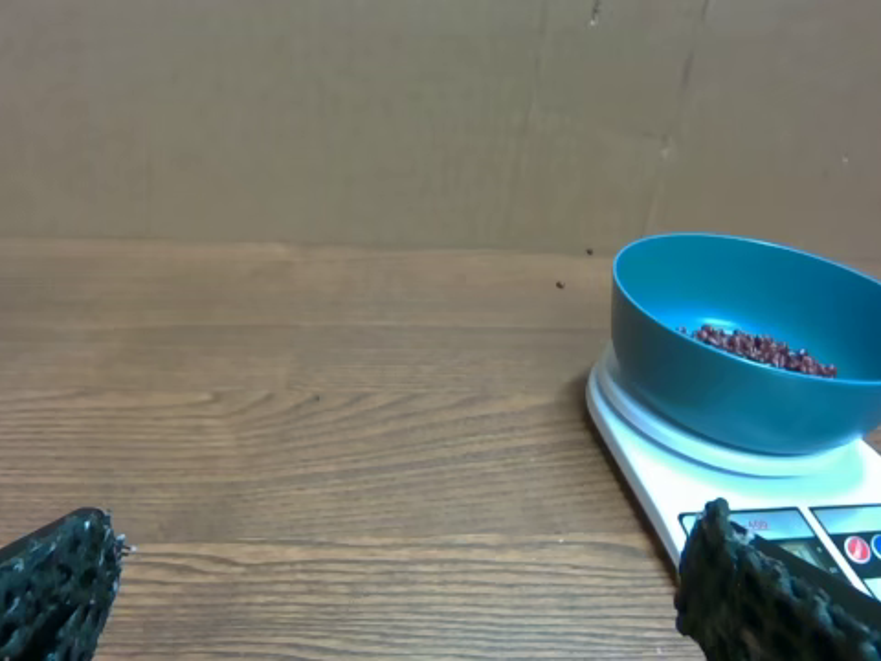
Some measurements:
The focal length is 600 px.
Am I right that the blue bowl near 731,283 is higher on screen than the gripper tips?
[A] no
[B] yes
[B]
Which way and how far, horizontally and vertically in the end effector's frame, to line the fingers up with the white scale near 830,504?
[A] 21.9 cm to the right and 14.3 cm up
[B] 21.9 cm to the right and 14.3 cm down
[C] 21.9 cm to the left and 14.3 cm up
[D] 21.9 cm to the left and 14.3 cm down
[B]
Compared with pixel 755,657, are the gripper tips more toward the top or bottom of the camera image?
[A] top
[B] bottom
[A]
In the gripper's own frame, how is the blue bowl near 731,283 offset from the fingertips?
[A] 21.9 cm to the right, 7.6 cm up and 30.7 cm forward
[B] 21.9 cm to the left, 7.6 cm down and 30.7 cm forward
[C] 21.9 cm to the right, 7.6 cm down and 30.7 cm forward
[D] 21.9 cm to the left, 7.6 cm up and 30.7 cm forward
[C]
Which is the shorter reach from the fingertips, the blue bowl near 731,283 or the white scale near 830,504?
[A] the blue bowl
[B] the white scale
[B]
